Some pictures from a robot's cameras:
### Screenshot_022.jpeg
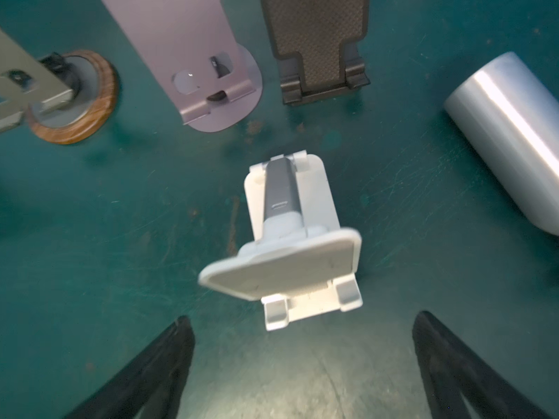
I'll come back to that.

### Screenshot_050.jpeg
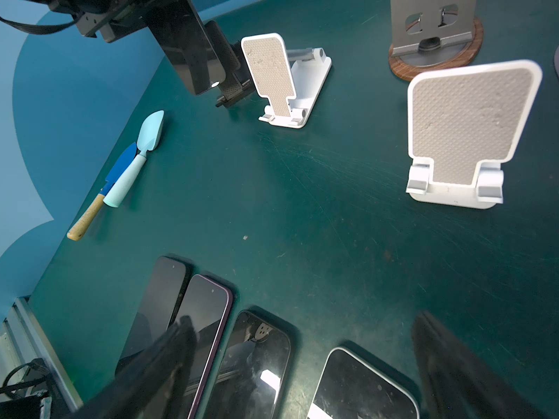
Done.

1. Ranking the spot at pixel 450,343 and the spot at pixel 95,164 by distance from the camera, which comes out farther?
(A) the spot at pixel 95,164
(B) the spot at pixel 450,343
A
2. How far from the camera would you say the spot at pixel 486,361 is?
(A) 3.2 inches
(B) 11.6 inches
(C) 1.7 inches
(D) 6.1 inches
D
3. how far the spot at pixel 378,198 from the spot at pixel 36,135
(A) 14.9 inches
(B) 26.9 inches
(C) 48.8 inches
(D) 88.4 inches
B
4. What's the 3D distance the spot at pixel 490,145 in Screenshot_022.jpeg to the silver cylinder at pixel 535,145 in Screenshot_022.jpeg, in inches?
0.9 inches
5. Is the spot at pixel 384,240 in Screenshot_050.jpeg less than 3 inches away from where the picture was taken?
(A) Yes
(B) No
B
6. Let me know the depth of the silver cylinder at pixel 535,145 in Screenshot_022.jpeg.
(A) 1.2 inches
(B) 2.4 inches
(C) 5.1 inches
C
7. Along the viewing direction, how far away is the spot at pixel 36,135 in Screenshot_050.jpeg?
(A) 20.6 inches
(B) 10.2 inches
A
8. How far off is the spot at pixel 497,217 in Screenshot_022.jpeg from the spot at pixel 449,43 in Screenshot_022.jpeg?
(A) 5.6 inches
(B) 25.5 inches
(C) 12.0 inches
A
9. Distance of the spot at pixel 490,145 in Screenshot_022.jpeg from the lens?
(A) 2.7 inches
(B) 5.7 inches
B
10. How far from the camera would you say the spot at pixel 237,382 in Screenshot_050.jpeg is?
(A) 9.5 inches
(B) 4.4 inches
A
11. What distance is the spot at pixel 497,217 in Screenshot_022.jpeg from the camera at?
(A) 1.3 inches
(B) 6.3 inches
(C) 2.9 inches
B
